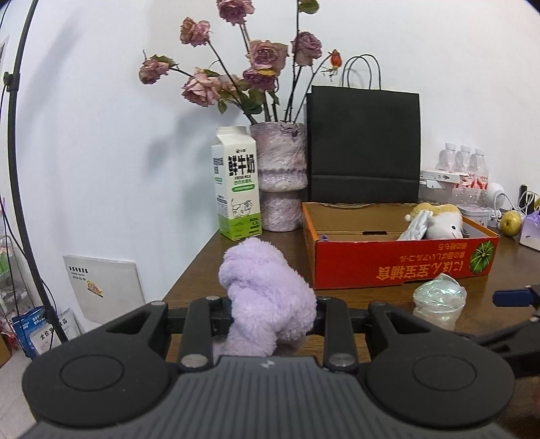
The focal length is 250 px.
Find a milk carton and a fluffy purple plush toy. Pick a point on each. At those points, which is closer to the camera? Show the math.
Milk carton: pixel (233, 148), depth ≈ 47.5 cm
Fluffy purple plush toy: pixel (274, 304), depth ≈ 9.5 cm
Comparison: 9.5 < 47.5
Closer: fluffy purple plush toy
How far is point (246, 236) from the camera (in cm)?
53.7
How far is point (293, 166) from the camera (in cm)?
51.9
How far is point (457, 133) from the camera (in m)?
0.55
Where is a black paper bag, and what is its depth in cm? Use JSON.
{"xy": [362, 134], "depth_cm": 49.3}
